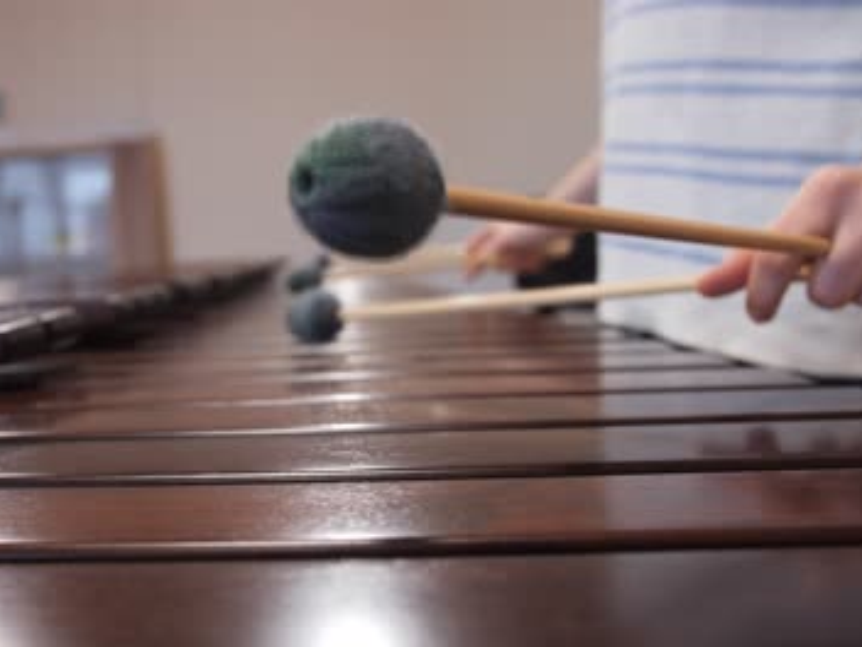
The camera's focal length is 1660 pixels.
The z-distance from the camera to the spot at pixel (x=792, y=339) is 79.4 cm.
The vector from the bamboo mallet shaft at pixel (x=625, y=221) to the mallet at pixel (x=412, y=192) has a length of 11.9 cm.
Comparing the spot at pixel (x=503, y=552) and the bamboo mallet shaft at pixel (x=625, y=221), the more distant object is the bamboo mallet shaft at pixel (x=625, y=221).
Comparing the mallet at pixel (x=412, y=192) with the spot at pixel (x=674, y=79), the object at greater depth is the spot at pixel (x=674, y=79).
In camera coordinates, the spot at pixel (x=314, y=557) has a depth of 48.7 cm.
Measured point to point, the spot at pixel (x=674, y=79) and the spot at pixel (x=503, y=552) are 50.7 cm apart.
